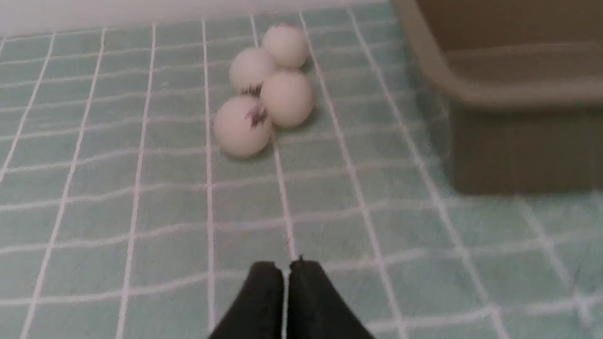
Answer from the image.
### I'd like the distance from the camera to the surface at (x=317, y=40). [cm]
Roughly 53.7 cm

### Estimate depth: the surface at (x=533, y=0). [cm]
Roughly 48.1 cm

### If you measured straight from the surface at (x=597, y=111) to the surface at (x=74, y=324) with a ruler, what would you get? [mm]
Roughly 291 mm

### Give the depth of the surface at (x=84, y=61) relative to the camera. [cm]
Roughly 49.2 cm

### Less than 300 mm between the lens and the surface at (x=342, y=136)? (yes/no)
No

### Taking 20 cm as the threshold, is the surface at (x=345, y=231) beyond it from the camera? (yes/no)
Yes

